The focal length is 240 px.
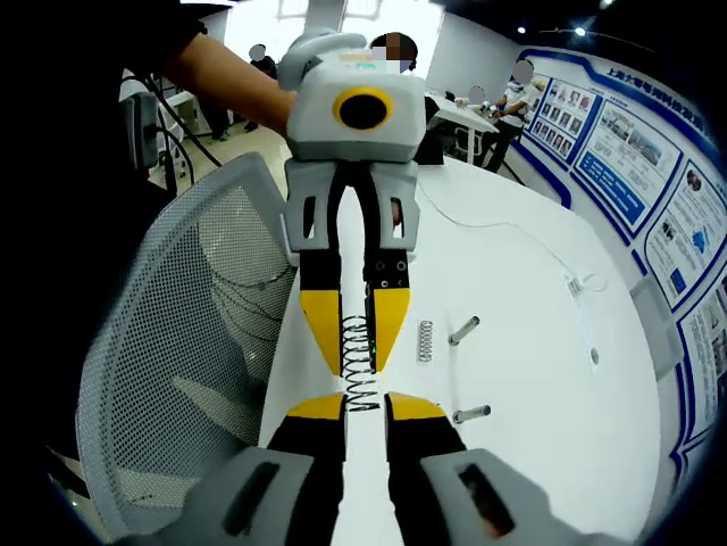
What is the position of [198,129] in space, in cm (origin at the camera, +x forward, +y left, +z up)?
(234.0, 251.4, 226.2)

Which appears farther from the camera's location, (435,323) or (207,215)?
(435,323)

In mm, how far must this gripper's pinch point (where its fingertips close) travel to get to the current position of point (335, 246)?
85

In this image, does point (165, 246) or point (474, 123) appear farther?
point (474, 123)

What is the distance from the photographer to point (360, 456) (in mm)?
197

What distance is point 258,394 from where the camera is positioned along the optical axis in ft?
0.943

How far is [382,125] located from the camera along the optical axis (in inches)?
4.13

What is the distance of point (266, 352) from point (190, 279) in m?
0.158

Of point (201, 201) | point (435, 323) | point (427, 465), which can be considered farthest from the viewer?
point (435, 323)

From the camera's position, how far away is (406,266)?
5.18 inches

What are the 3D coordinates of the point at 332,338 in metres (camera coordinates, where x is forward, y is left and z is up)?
(0.120, 0.018, -0.029)

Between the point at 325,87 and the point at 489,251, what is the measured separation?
43.5 cm

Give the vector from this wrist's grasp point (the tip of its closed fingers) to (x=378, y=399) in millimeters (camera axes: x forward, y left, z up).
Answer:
(114, -8, -67)

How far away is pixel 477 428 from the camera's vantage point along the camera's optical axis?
0.748 feet

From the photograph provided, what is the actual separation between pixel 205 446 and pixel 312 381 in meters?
0.156

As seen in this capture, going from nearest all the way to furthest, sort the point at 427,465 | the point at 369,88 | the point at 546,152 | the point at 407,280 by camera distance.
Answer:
1. the point at 427,465
2. the point at 369,88
3. the point at 407,280
4. the point at 546,152

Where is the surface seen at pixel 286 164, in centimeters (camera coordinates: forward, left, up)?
(12.9, 5.0, 7.2)

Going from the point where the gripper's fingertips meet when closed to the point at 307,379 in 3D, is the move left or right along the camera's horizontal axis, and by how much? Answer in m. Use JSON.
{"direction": "left", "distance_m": 0.070}

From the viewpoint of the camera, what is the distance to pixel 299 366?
0.247 m

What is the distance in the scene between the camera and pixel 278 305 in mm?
346

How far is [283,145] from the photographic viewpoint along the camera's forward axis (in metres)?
2.306

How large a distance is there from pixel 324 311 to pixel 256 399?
0.259 m

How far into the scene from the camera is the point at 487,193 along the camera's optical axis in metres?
0.596

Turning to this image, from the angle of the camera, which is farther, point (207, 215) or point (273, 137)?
point (273, 137)

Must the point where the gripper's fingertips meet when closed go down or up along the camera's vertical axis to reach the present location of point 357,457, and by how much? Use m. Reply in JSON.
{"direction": "down", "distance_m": 0.118}

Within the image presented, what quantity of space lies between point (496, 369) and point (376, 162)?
0.298m

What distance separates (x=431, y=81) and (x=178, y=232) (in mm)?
4675
